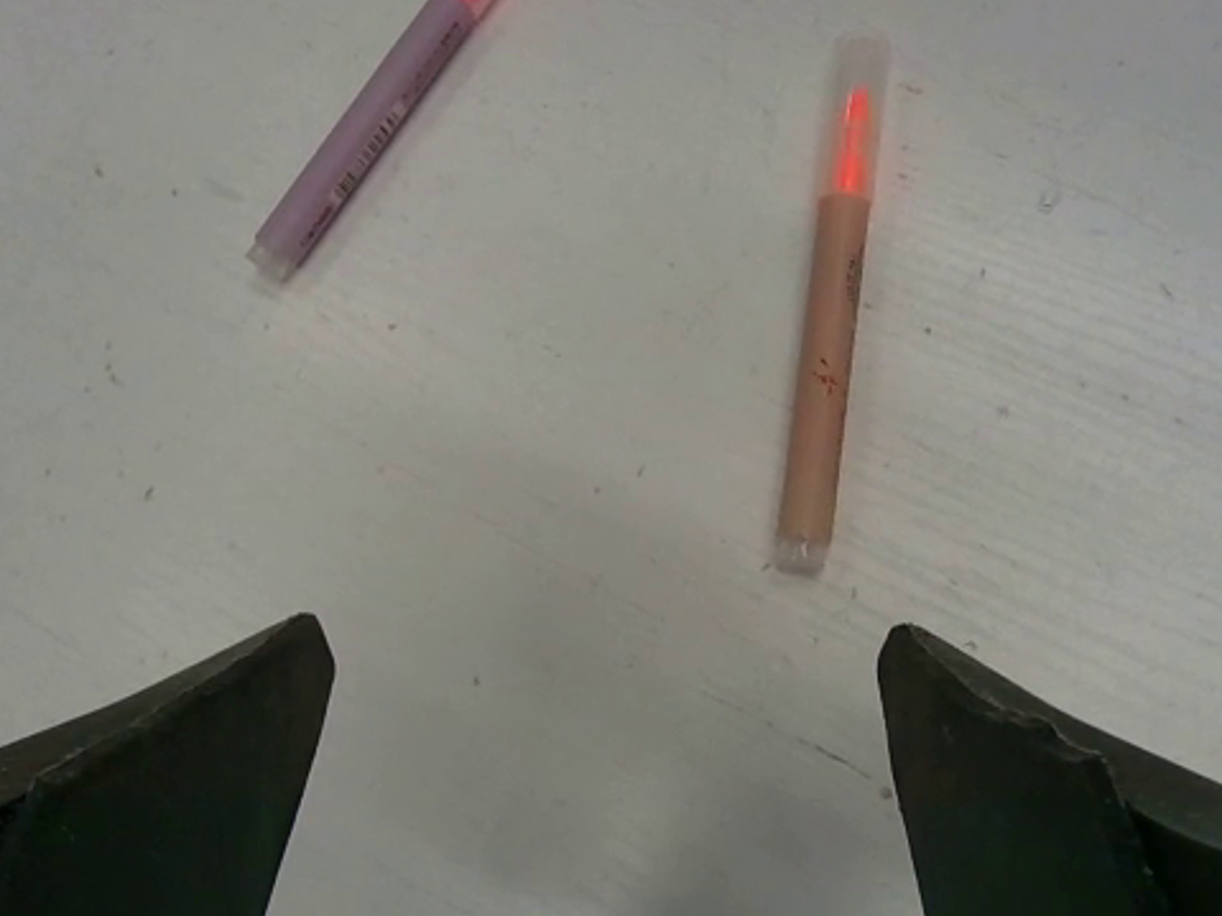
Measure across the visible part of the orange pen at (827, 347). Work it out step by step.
Actual size: about 12.6 cm
Edges: (800, 573), (865, 36)
Apparent size = sqrt((865 - 800)^2 + (573 - 36)^2) = 541 px
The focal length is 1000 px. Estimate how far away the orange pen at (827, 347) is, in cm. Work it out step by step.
Depth = focal length * actual size / apparent size = 1000 * 12.6 / 541 = 23.3 cm
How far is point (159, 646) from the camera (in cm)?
23.5
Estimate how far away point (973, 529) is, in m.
0.209
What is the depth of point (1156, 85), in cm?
21.7
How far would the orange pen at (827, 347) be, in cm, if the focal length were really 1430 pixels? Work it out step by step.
Depth = focal length * actual size / apparent size = 1430 * 12.6 / 541 = 33.3 cm
